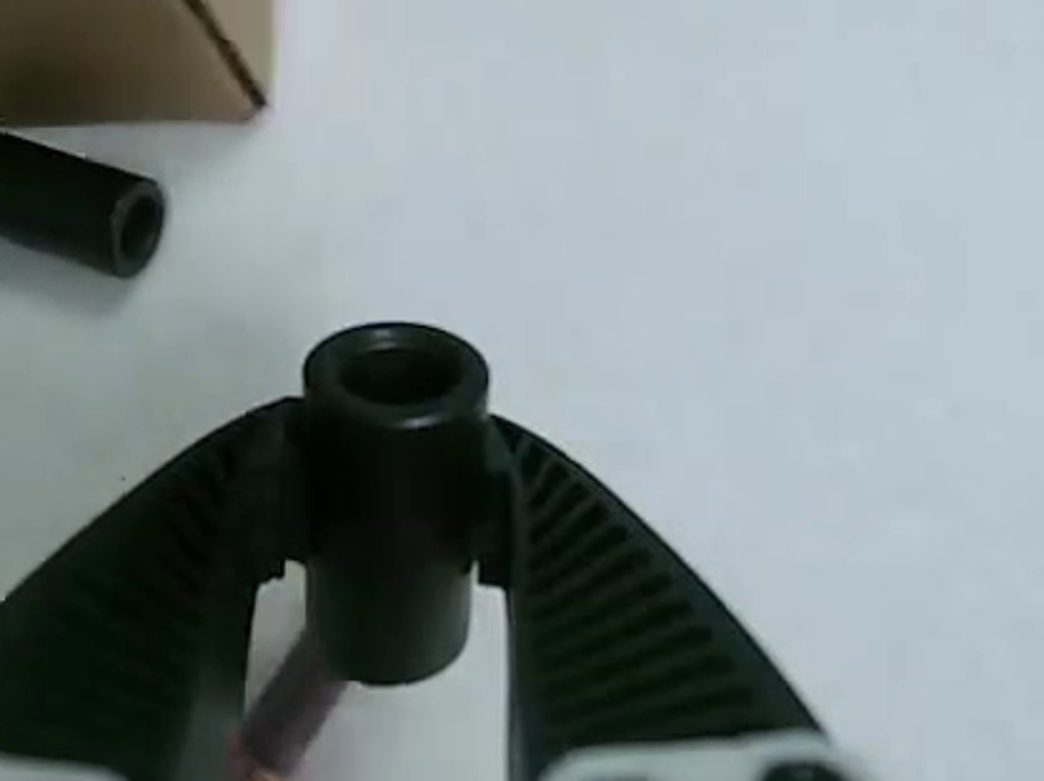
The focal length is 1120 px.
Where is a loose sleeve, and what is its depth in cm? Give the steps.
Position in the image: (58, 204)
Edge pixels: (37, 249), (69, 154)
Apparent span = √((69 - 37)² + (249 - 154)²) = 100 px
Physical span ≈ 1.7 cm
Distance from the camera = focal length × physical span / apparent span = 1120 × 1.7 / 100 = 19.0 cm
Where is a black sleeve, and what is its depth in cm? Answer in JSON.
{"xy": [399, 509], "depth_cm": 12.2}
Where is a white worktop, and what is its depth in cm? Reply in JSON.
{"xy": [807, 56], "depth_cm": 18.9}
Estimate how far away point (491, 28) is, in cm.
19.9
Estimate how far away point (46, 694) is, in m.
0.084
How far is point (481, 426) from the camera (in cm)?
12.5
